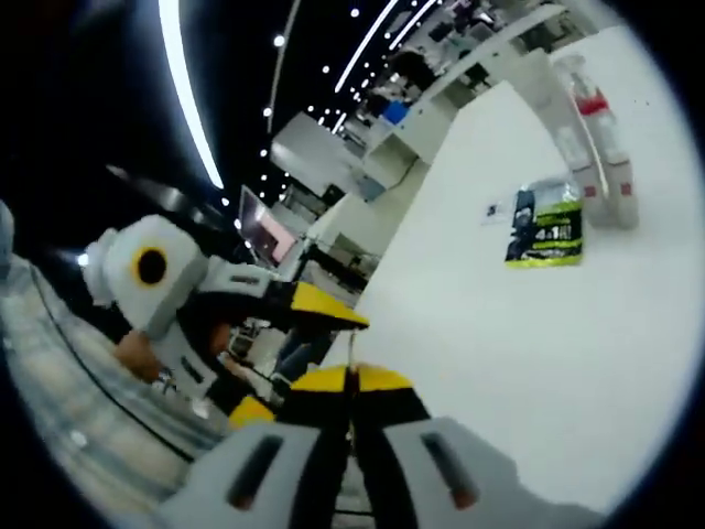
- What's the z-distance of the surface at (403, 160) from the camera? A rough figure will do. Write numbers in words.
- eleven feet
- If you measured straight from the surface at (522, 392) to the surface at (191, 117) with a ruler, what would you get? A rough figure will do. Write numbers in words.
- nine feet
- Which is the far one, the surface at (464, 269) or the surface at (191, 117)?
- the surface at (191, 117)
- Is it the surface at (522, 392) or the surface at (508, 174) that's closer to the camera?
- the surface at (522, 392)
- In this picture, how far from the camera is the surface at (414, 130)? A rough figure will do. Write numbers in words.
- eight feet
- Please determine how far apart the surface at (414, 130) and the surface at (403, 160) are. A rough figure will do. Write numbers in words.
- four feet
